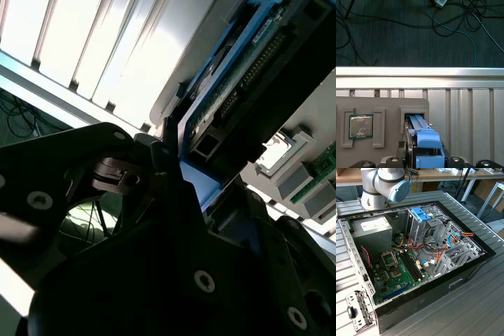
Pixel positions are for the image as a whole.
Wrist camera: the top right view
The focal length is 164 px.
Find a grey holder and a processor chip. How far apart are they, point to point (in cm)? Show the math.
Grey holder: at (390, 107), depth ≈ 26.2 cm
Processor chip: at (361, 126), depth ≈ 24.9 cm
Offset in the image plane ≈ 5.1 cm
Depth offset = 26.2 − 24.9 = 1.3 cm
Straight-line distance = √(offset in the image plane² + depth offset²) = √(5.1² + 1.3²) = 5.3 cm
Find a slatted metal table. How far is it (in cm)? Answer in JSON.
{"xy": [480, 120], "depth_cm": 28.7}
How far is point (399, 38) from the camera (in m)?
1.123
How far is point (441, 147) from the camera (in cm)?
12.2
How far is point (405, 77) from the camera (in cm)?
27.7
